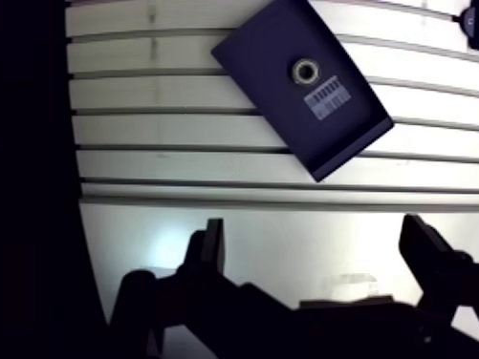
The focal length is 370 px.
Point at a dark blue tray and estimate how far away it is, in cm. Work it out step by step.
Position in the image: (326, 115)
Endpoints: (265, 116), (347, 52)
Size in the image = sqrt((347 - 265)^2 + (116 - 52)^2) = 104 px
Physical size ≈ 12.9 cm
Depth = focal length * physical size / size in the image = 370 * 12.9 / 104 = 45.9 cm
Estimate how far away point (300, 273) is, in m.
0.541
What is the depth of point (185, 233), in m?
0.511
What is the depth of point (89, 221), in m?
0.503
